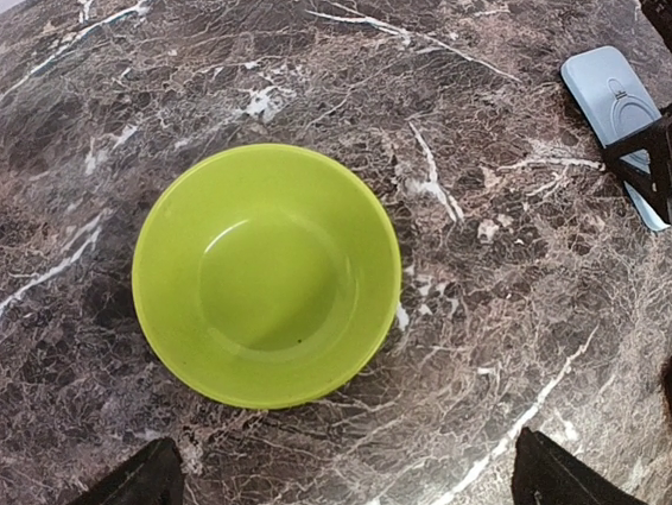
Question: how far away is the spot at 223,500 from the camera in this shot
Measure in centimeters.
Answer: 17.8 cm.

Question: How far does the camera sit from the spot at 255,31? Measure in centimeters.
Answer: Roughly 26.1 cm from the viewpoint.

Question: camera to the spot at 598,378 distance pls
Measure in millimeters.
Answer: 212 mm or so.

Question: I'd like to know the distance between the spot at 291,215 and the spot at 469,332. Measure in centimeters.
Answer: Close to 11.5 cm.

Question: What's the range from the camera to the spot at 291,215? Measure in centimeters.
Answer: I'd estimate 20.4 cm.

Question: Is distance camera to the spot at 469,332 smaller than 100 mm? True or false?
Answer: false

